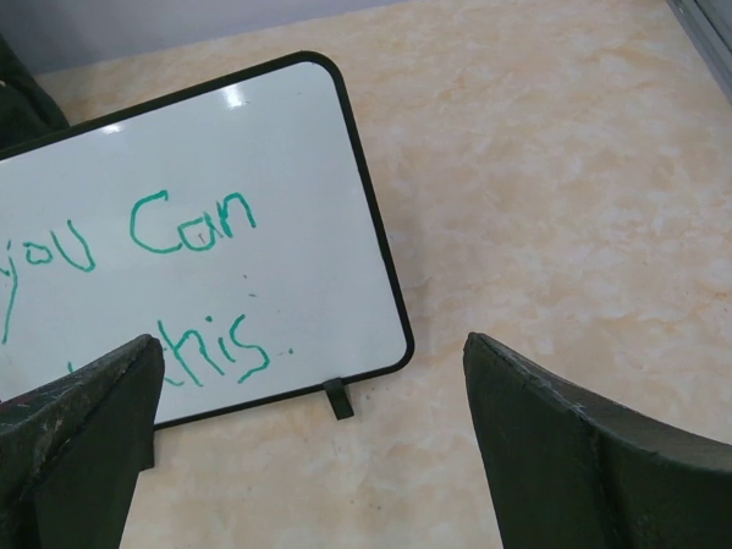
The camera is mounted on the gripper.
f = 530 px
| nearest to cam (the point at (579, 338)|the point at (150, 286)) | The point at (150, 286). |
| Distance (the point at (150, 286), the point at (452, 460)) | 0.230 m. |
| the point at (452, 460) distance from viewpoint | 0.360 m. |
| the point at (216, 119) depth from viewpoint | 0.292 m. |
| farther from viewpoint the point at (286, 31) vs the point at (335, 456) | The point at (286, 31). |
| camera depth of the point at (27, 475) | 0.075 m. |
| Euclidean distance the point at (579, 338) to the point at (286, 31) | 0.499 m. |
